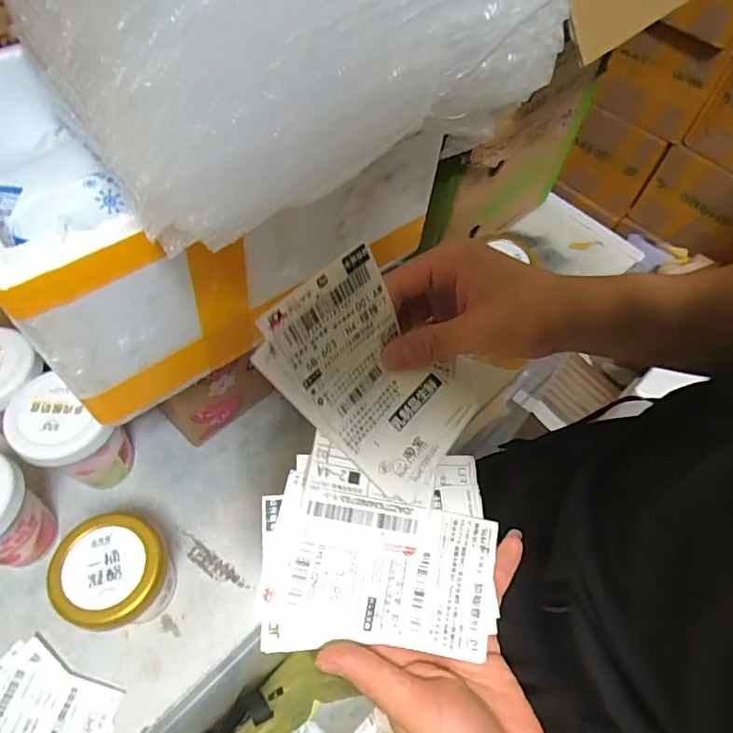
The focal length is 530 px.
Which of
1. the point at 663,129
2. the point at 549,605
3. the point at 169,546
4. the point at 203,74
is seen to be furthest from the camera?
the point at 663,129

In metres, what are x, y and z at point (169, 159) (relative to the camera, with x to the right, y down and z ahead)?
(-0.087, -0.092, 0.233)

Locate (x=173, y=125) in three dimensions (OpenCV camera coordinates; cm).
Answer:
(-8.2, -10.3, 22.4)

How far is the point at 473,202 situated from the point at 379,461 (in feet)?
1.527

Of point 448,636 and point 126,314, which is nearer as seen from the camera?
point 448,636

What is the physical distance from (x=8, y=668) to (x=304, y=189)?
50.7cm

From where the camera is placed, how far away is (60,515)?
1.811ft

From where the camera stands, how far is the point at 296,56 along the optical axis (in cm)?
23.6

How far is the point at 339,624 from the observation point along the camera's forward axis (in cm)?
28.5

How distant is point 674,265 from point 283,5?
152.2 cm

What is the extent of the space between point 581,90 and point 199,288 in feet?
1.908

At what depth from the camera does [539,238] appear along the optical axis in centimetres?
83.4

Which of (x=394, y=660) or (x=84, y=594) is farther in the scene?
(x=84, y=594)

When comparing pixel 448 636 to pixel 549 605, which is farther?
pixel 549 605

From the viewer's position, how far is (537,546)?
358mm

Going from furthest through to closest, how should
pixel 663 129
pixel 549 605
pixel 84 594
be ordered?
1. pixel 663 129
2. pixel 84 594
3. pixel 549 605

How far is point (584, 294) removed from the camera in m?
0.308

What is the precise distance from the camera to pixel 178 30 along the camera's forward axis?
20.3cm

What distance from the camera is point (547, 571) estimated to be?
0.344 meters

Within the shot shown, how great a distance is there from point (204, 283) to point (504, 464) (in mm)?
308

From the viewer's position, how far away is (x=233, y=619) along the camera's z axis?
0.518m

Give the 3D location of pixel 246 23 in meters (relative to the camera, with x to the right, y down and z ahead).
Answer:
(-0.049, -0.140, 0.214)

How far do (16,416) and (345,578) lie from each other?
355mm
